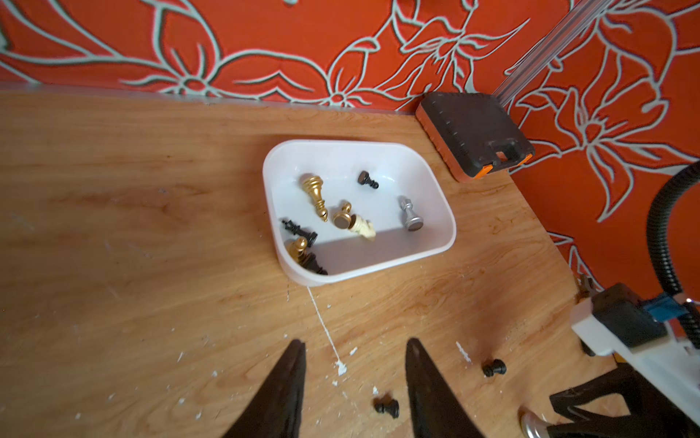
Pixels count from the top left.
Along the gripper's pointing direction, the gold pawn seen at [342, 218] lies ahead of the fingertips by 22.0 centimeters.
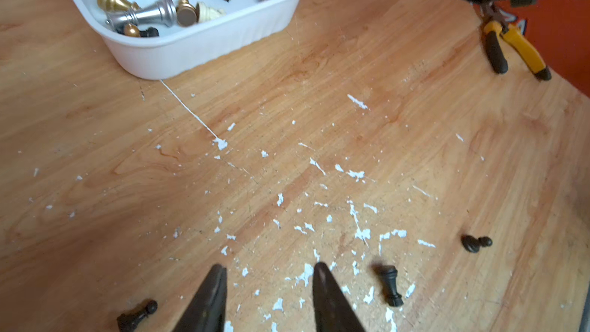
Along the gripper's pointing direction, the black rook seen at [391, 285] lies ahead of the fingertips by 7.4 centimeters.
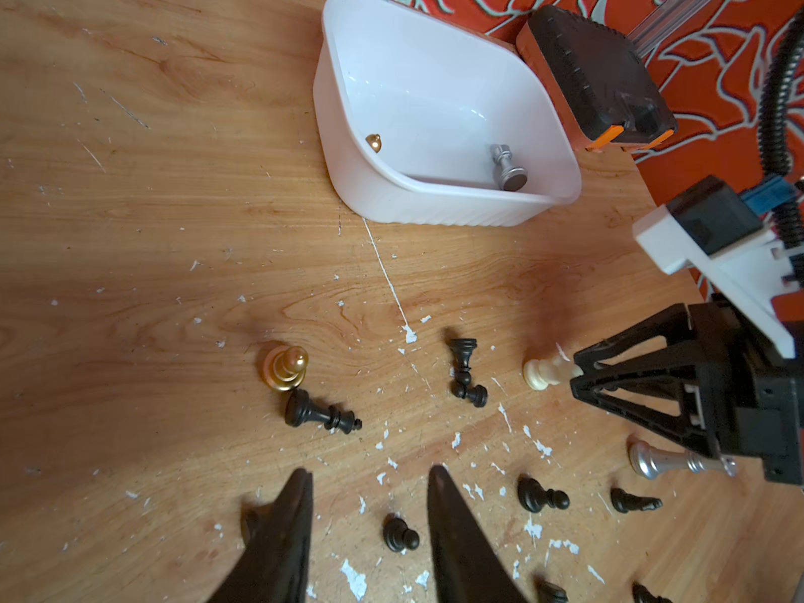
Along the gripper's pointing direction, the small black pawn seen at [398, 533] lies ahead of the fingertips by 5.2 centimeters.
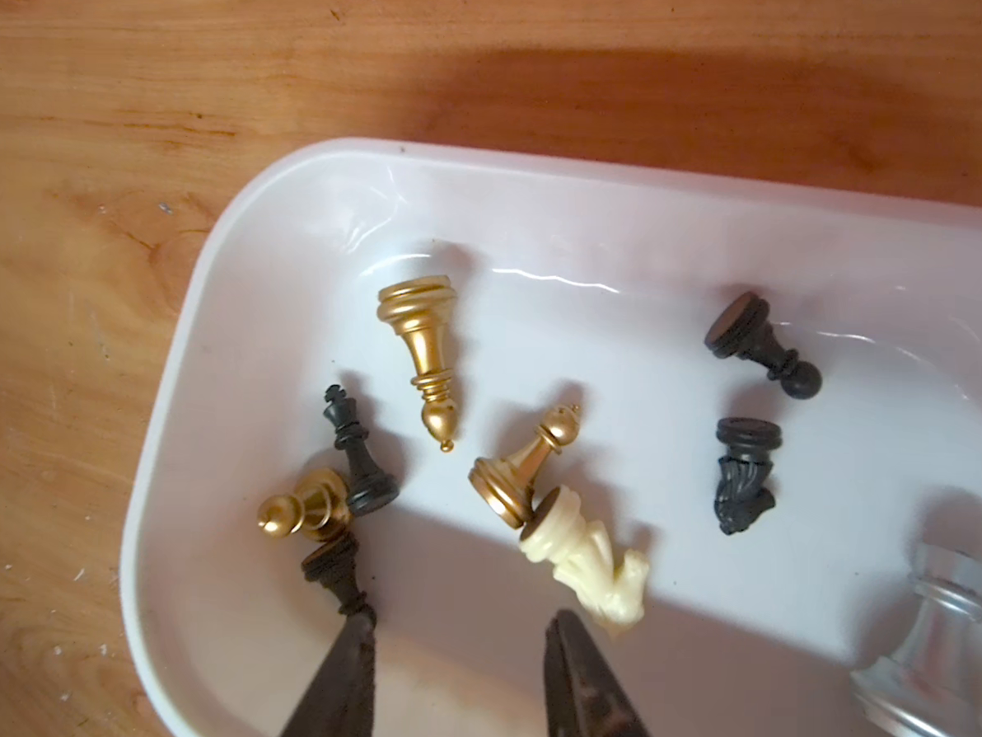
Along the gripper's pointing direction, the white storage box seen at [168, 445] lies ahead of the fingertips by 7.3 centimeters.
